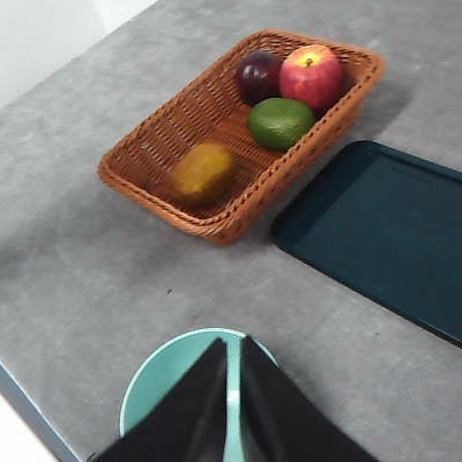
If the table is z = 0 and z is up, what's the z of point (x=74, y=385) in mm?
Its height is 0 mm.
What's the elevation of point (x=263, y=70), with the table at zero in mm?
Its height is 66 mm.
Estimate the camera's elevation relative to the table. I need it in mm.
The camera is at 398 mm.
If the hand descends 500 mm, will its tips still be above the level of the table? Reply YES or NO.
NO
